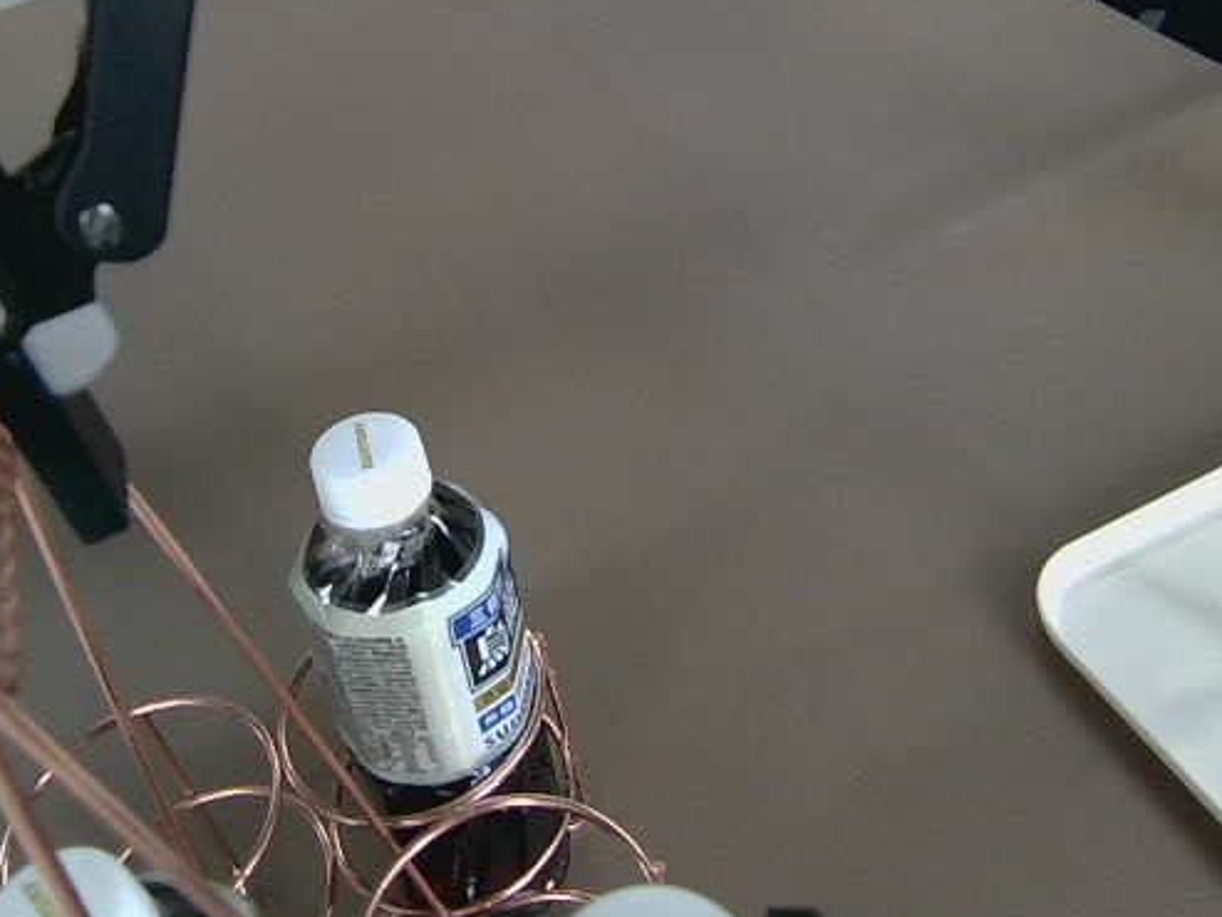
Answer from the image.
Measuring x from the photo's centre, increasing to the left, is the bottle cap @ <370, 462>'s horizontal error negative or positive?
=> positive
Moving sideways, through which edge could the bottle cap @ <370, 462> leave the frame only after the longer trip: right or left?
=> right
